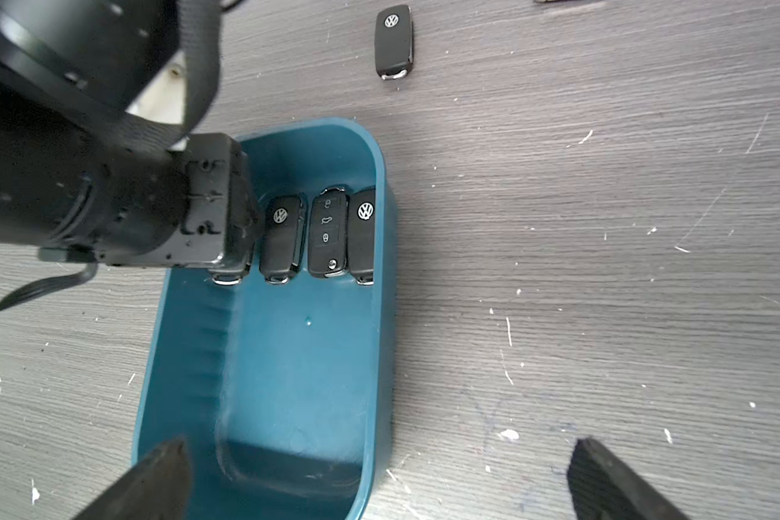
find the forward offset of the box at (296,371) from the fingertips along the gripper's pointing direction
Answer: Approx. 16.0 cm
Test item: indicate whether the box is located left or right of the gripper.
Answer: Left
